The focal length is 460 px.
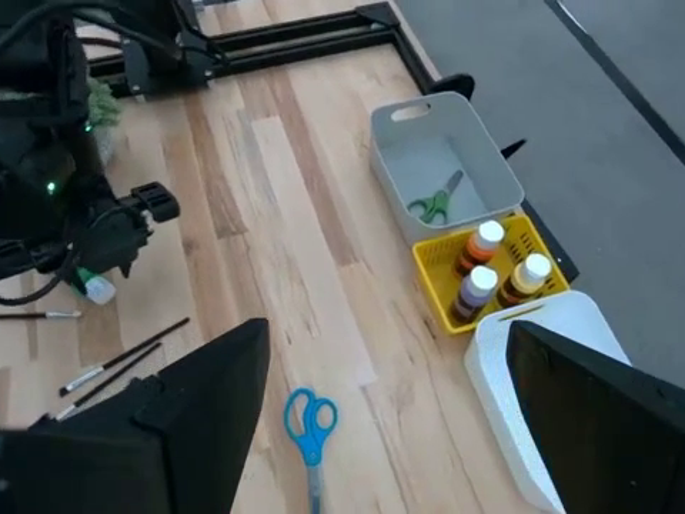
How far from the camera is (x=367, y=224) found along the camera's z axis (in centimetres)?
61.4

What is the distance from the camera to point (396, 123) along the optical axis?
0.635m

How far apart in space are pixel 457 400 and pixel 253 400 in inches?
18.11

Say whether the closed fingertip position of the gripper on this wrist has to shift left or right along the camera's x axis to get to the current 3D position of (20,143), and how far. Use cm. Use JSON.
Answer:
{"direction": "left", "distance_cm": 24.6}

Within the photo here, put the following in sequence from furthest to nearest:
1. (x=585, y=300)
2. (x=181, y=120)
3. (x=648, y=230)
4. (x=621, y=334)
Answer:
(x=648, y=230) → (x=621, y=334) → (x=181, y=120) → (x=585, y=300)

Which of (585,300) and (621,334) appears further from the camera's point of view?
(621,334)

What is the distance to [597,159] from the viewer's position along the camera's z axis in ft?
5.969

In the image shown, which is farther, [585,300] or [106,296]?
[106,296]

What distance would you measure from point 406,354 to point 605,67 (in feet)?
7.045

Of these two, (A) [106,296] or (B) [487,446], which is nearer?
(B) [487,446]

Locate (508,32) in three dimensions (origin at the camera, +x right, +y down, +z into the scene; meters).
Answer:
(0.786, -1.062, 2.167)

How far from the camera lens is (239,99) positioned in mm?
711

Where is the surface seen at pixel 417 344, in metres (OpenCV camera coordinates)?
(0.088, 0.102, 0.539)

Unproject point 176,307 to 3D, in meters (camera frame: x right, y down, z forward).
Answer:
(-0.197, 0.060, 0.549)

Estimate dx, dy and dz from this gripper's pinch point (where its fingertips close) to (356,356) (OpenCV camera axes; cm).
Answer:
(0.4, 9.5, 42.1)

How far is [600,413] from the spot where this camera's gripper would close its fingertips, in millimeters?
47

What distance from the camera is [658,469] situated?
0.062m

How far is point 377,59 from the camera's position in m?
0.767

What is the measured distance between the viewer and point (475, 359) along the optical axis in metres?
0.482

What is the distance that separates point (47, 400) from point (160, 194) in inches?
9.87

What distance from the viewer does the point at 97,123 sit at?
1.860 feet

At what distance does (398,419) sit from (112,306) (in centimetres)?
35.6

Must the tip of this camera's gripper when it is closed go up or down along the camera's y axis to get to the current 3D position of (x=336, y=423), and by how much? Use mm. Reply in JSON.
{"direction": "down", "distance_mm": 158}

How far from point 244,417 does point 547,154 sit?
196.9 cm

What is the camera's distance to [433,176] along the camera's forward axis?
25.73 inches

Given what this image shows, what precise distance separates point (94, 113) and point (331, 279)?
0.350 m

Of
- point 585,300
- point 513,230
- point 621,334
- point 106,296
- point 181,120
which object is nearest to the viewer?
point 585,300
